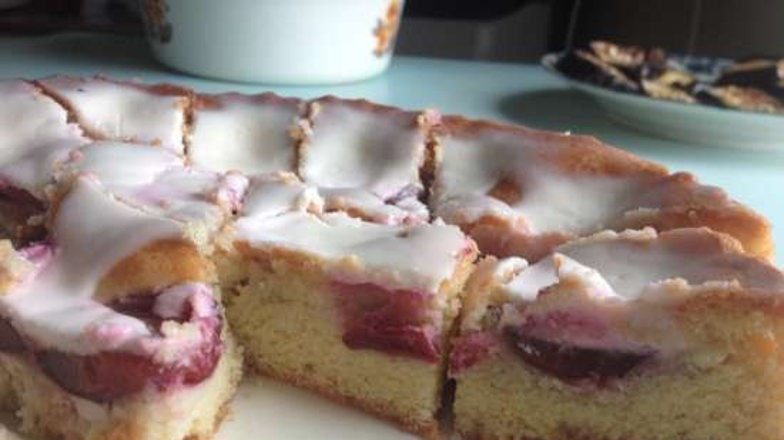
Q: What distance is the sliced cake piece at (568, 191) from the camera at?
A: 13.2 inches
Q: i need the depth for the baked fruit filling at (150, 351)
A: 10.6 inches
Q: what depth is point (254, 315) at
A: 12.1 inches
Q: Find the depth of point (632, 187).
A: 13.2 inches
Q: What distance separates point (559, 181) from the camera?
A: 13.3 inches
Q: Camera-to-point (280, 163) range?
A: 13.9 inches
